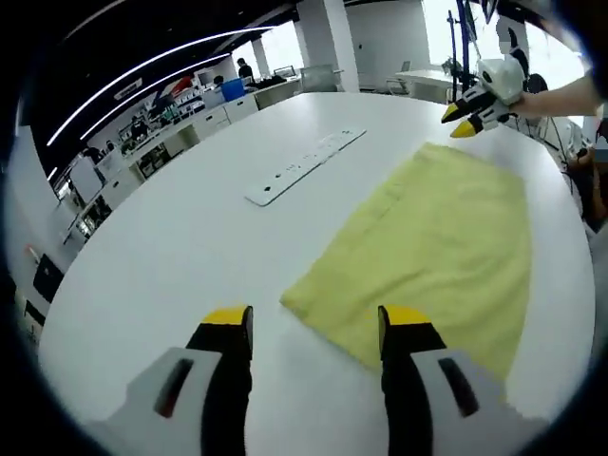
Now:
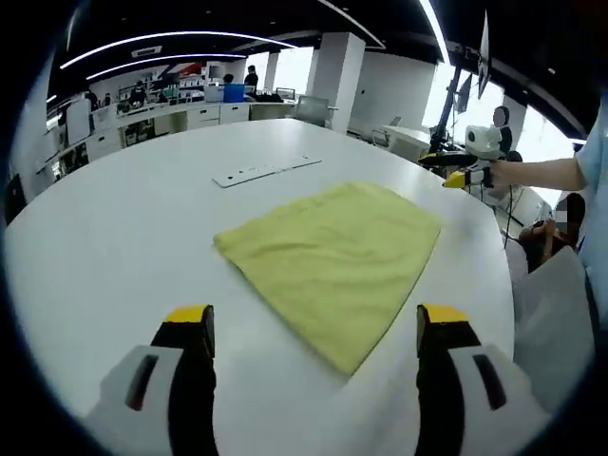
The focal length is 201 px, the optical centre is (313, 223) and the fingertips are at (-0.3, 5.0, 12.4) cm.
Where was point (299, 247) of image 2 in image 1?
[407, 281]
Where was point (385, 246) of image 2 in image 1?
[492, 238]
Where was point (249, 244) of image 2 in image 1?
[339, 298]
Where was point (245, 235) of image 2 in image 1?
[326, 283]
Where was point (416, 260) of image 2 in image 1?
[524, 246]
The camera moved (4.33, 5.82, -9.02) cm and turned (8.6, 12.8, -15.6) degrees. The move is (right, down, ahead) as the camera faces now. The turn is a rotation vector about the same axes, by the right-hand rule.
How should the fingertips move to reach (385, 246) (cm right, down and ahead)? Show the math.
Match in image 1: (492, 238)
Lens distortion: too large to triangulate
Depth by eye ~ 28.2 cm
Right of the camera ~ 10.6 cm
Down from the camera ~ 3.4 cm
Offset = (right, down, depth) - fingertips = (10.6, 3.4, 28.2) - (-0.3, 5.0, 12.4) = (10.9, -1.6, 15.8) cm
Between the fingers? no
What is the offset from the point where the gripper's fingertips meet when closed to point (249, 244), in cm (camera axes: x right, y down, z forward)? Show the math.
Match in image 1: (339, 298)
Lens distortion: small
Corrected for the turn = (339, 298) rotated by (-8.6, -12.8, 15.6) degrees = (267, 334)
Disparity in y = 334 - 244 = 90 px
Pixels from centre = 334 - 223 = 111 px
Depth = (focal length * move down - pixels from centre * move ahead) / disparity = (201 * 5.82 - 111 * (-9.02)) / 90 = (1169.82 - (-1001.22)) / 90 = 2171.04 / 90 = 24.1 cm
Right of the camera ~ -8.0 cm
Down from the camera ~ 2.7 cm
Offset = (right, down, depth) - fingertips = (-8.0, 2.7, 24.1) - (-0.3, 5.0, 12.4) = (-7.7, -2.3, 11.7) cm
Between the fingers? no
